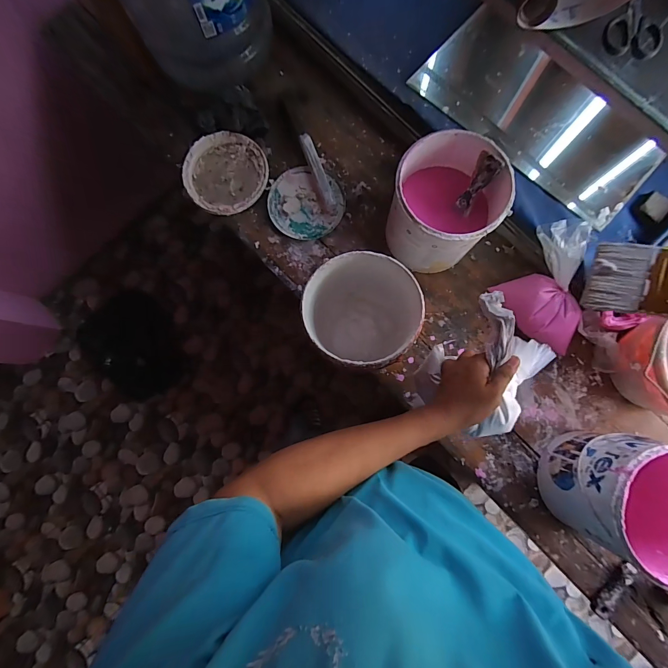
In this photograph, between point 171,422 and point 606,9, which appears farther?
point 171,422

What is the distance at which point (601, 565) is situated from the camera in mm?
627

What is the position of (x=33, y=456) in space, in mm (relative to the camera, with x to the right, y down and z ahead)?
(-1322, 537, 1502)

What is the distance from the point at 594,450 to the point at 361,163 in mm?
689

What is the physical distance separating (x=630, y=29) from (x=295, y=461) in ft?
2.08

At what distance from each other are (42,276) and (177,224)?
0.57m

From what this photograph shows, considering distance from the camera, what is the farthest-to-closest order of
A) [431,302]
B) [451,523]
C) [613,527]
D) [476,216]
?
1. [431,302]
2. [476,216]
3. [613,527]
4. [451,523]

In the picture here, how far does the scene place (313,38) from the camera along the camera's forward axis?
759mm

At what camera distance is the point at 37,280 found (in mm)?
1379

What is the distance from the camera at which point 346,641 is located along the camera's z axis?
190 mm

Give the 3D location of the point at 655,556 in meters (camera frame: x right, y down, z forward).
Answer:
(0.507, 0.352, 0.539)

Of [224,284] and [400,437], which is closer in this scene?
[400,437]

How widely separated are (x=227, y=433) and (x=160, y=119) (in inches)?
43.48

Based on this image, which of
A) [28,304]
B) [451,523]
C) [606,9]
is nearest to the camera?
[451,523]

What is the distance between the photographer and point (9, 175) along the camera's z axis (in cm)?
123.5

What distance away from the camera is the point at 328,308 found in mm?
655

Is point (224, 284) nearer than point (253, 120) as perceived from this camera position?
No

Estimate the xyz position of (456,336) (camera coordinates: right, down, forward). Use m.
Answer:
(0.245, 0.004, 0.683)

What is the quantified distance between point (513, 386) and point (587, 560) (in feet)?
1.27

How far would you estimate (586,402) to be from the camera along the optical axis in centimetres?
66.7

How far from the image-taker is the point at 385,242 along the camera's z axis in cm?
73.0

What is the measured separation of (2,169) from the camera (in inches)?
47.68

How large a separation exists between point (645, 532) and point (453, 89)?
1141 mm
